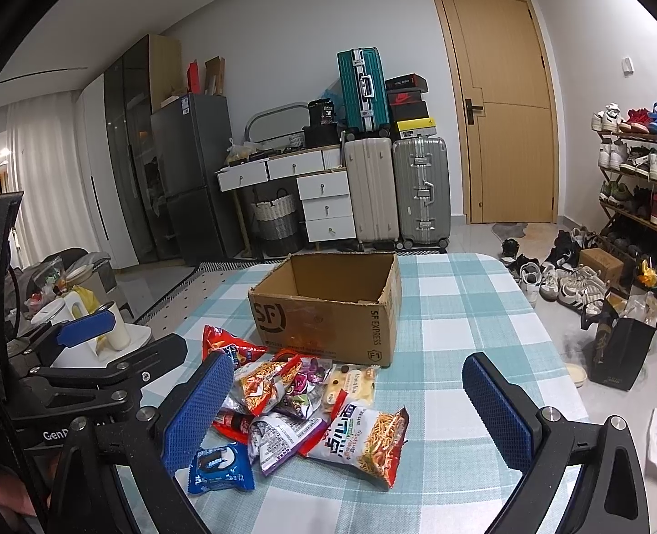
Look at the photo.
1. Any idea how far the cardboard box at (330, 309) is from the spot at (498, 485)? Give it in centimeters.
31.2 cm
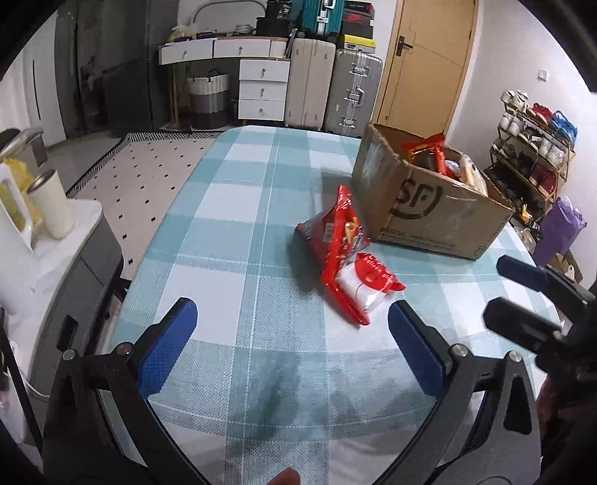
2. Any idea how far the red snack bag at (332, 231) is from the spot at (181, 381)? Give it in centimeters.
20.9 cm
